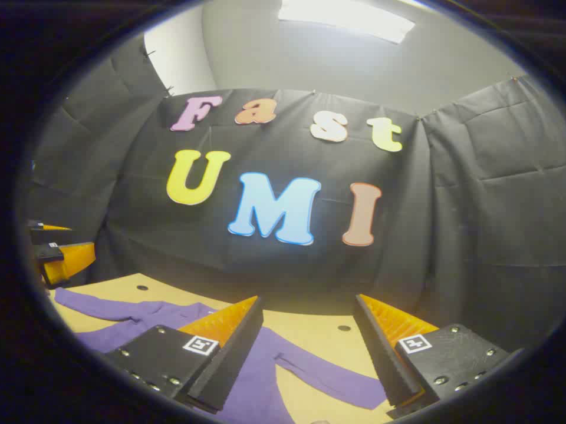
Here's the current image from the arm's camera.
<question>Determine whether the surface at [267, 95] is positioned farther from the camera than the surface at [410, 179].</question>
<answer>Yep.</answer>
<question>Tell me if the surface at [367, 285] is beyond 10 inches from the camera.</question>
<answer>Yep.</answer>
<question>What is the depth value of the surface at [451, 237]? Reply in plain English.</question>
<answer>I'd say 21.3 inches.</answer>
